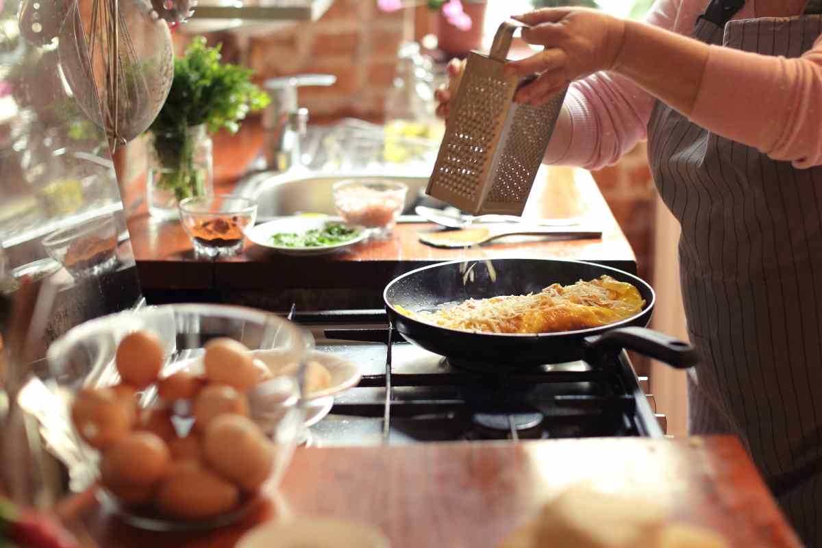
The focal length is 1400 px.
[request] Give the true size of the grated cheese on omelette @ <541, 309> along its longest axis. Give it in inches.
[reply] 9.9 in
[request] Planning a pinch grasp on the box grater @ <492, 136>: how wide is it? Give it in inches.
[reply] 4.2 in
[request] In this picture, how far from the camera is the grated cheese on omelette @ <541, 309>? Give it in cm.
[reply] 144.6 cm
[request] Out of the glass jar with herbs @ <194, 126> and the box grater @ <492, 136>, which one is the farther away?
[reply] the glass jar with herbs
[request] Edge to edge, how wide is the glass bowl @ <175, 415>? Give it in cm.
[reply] 20.5 cm
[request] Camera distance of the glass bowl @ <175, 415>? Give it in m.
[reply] 1.076 m
